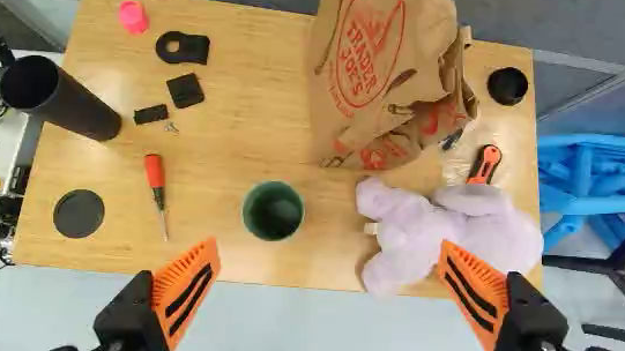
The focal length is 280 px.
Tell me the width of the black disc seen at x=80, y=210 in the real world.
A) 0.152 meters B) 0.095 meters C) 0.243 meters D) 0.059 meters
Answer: B)
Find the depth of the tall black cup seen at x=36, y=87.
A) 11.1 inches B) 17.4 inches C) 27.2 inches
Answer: B)
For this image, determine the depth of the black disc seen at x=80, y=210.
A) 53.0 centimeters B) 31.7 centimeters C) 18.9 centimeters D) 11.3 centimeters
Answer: A)
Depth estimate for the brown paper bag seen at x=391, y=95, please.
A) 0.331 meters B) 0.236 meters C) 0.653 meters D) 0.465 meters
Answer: A)
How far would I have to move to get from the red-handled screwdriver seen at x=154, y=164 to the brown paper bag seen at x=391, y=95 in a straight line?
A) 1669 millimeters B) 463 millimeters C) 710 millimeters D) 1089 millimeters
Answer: B)
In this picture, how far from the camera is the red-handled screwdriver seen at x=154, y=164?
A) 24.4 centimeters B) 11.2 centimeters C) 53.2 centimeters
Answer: C)
